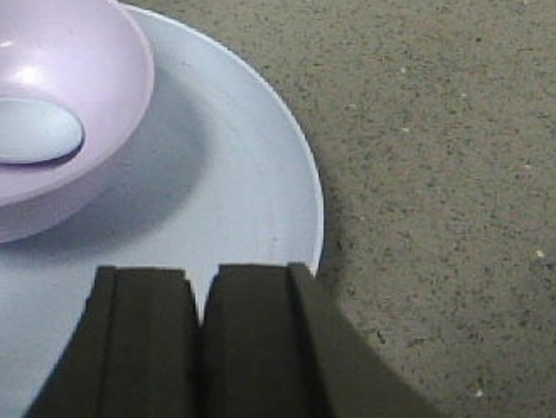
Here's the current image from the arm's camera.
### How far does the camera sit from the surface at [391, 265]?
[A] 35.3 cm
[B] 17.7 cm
[A]

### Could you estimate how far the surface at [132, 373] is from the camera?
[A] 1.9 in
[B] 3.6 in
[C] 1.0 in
[B]

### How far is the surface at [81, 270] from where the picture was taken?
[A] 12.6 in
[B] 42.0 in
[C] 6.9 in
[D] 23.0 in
[A]

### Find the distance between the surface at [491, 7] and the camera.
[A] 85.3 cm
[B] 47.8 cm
[B]

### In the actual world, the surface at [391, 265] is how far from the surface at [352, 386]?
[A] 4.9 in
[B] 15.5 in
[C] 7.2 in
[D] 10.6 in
[D]

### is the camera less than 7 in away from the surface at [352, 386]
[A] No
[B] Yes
[B]

